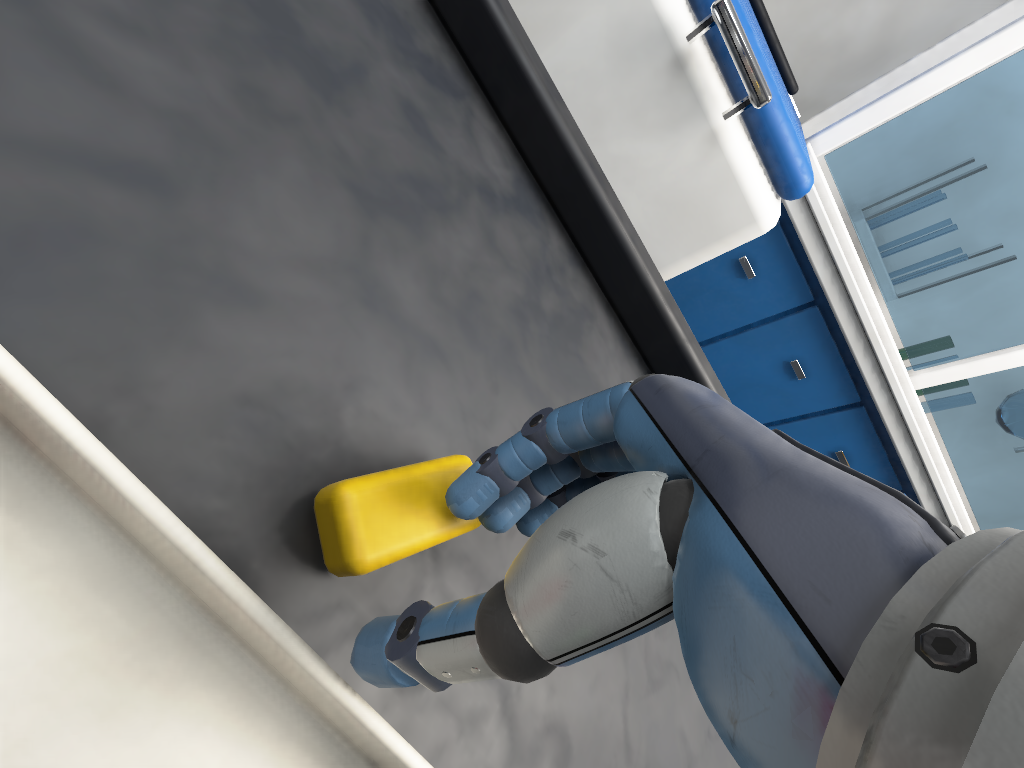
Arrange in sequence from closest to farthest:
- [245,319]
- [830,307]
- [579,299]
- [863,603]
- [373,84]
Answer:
[863,603] → [245,319] → [373,84] → [579,299] → [830,307]

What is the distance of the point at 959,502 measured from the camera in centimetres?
201.5

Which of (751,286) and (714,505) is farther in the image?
(751,286)

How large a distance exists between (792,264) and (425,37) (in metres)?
1.966

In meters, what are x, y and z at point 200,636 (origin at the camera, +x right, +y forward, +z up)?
(-0.081, 0.120, -0.066)

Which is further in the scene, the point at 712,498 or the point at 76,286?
the point at 76,286

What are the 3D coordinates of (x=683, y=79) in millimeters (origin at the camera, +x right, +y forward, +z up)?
(422, 1132, 749)

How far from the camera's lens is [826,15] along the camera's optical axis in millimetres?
2303

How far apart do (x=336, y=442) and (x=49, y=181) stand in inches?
4.28

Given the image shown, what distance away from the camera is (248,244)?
165 mm

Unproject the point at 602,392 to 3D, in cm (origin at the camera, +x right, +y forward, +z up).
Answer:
(2.6, 13.2, -0.2)

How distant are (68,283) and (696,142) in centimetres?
136.0

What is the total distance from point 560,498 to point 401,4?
307 mm

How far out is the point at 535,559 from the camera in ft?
0.273

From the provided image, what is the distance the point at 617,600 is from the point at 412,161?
0.782 feet

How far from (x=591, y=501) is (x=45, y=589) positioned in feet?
0.405

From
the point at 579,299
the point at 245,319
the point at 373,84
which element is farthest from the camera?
the point at 579,299

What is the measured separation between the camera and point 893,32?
2237mm

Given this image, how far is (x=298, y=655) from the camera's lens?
107 mm

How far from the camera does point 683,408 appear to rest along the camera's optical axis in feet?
0.313

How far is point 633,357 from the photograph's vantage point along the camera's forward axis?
366 millimetres

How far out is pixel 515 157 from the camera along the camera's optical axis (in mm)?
326

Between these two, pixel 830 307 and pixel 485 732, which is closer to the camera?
pixel 485 732
